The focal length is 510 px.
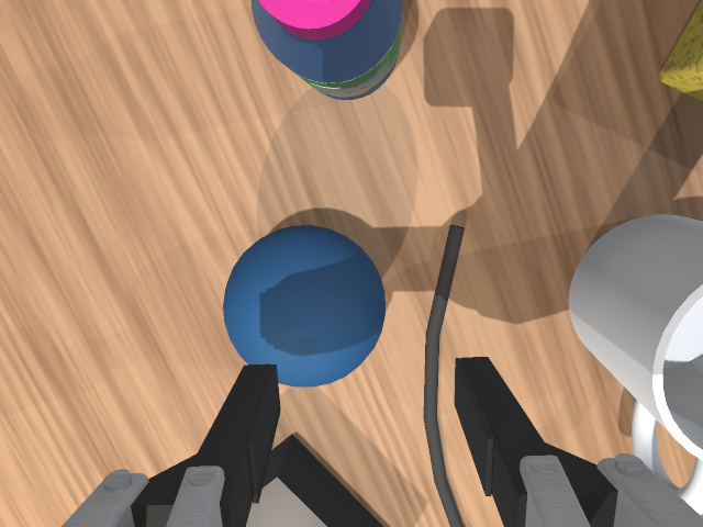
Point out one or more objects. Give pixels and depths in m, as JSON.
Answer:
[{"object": "ball", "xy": [304, 305], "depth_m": 0.181}, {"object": "mug", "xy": [638, 326], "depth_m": 0.173}, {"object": "bottle", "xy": [333, 42], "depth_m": 0.139}]

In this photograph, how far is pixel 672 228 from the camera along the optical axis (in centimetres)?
19.9

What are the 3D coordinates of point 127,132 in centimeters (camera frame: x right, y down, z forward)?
(-10.3, -6.1, 23.7)

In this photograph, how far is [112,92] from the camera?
234 mm

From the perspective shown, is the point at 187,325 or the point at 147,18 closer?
the point at 147,18

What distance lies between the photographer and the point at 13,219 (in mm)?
251

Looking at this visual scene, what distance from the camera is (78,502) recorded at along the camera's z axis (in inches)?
11.21

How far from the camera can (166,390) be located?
265 millimetres

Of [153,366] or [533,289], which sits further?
[153,366]

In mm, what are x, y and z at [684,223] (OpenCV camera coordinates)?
(132, -16, 203)

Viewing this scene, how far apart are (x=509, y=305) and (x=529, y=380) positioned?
0.040 m

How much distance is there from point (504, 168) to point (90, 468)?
0.871 ft

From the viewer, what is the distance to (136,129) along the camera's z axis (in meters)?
0.236

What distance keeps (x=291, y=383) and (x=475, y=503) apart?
0.444 feet

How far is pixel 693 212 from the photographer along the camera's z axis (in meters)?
0.226

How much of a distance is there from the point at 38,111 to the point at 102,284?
0.086 m

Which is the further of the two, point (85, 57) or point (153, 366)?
point (153, 366)

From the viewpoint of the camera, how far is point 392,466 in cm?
26.5
